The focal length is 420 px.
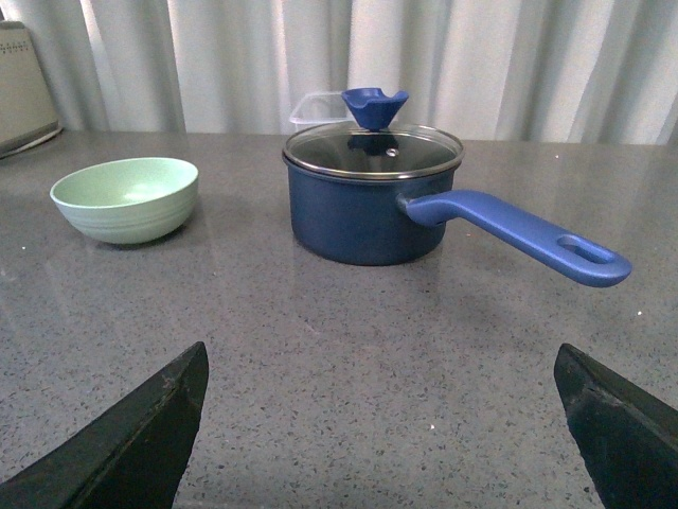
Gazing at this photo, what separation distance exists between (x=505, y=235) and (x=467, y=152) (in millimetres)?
497

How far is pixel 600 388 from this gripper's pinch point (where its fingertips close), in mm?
47

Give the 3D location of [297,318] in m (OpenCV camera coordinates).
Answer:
(-0.032, 0.045, 0.324)

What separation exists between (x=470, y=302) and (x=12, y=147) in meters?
0.773

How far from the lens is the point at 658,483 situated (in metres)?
0.072

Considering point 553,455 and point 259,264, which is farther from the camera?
point 259,264

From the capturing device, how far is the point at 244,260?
398 millimetres

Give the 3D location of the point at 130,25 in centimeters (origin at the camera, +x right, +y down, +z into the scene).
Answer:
(-35.8, -40.0, 71.6)

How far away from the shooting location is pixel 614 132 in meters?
0.779

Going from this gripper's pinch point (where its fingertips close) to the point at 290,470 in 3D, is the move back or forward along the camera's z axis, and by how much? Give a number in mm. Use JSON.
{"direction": "forward", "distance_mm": 117}

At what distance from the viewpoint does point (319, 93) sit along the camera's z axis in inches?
30.03

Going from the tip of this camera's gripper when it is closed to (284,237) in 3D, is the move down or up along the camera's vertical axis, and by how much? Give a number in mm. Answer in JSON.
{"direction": "up", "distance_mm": 46}

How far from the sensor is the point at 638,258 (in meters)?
0.406

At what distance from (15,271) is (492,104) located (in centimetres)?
71.7

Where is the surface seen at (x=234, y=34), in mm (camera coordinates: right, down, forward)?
(-184, -395, 735)

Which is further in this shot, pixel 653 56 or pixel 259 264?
pixel 653 56

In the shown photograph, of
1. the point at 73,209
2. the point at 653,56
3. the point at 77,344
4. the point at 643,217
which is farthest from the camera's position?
the point at 653,56

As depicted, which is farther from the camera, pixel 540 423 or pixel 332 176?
pixel 332 176

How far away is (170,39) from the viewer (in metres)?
0.732

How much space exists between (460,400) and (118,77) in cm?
80.4

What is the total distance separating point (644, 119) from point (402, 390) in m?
0.768

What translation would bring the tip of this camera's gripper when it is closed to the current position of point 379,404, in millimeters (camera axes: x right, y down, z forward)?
(16, 65, 154)

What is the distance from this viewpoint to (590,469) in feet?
0.289

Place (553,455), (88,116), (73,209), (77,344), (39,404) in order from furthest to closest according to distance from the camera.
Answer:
1. (88,116)
2. (73,209)
3. (77,344)
4. (39,404)
5. (553,455)

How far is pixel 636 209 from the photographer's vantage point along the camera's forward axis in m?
0.507

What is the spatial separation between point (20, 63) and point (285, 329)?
2.440 ft

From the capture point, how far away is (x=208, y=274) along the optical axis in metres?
0.378
